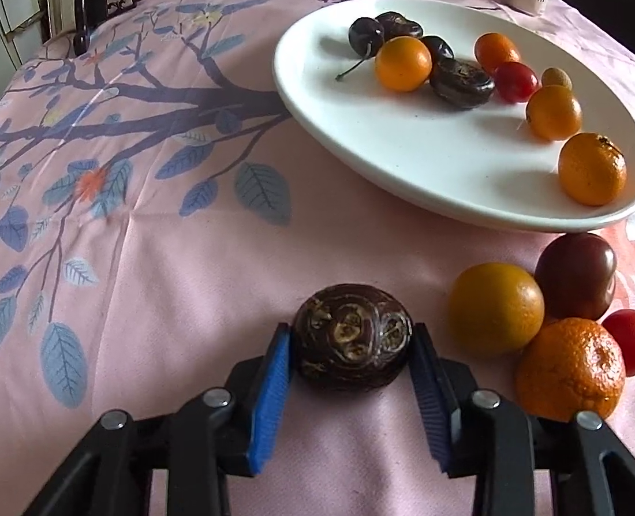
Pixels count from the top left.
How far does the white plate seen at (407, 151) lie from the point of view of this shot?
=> It's about 17.6 cm away.
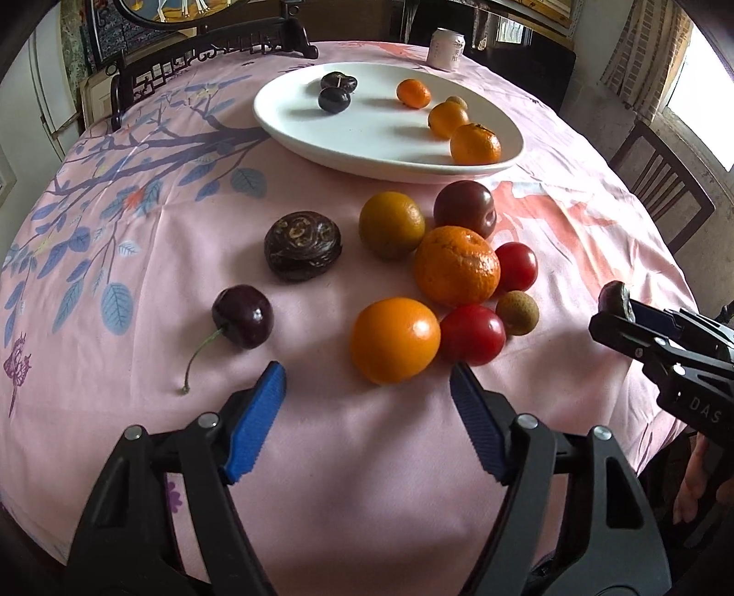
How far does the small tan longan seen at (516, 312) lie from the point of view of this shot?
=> It's about 13.0 cm away.
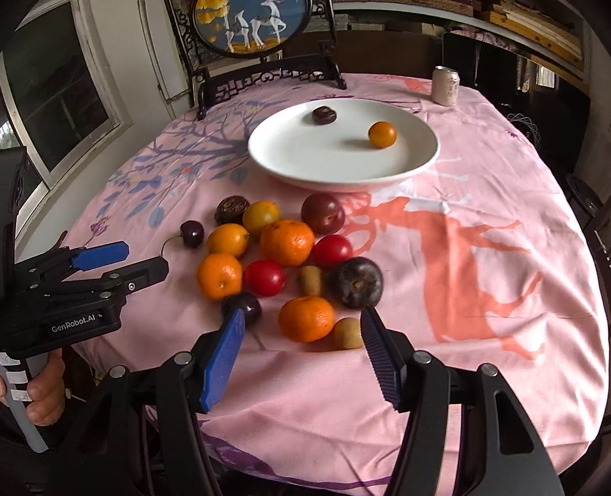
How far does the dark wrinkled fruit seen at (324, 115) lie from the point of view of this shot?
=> It's about 34.8 cm away.
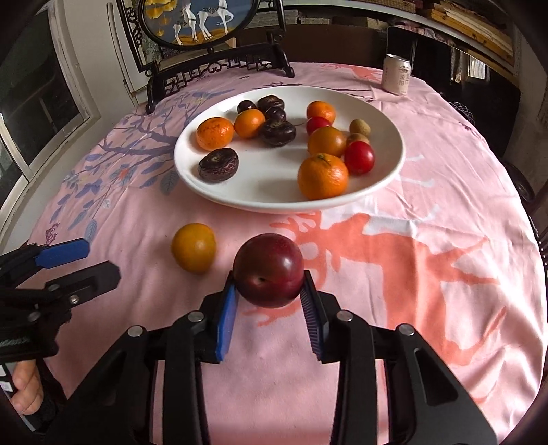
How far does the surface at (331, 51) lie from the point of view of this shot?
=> It's about 79.6 cm away.
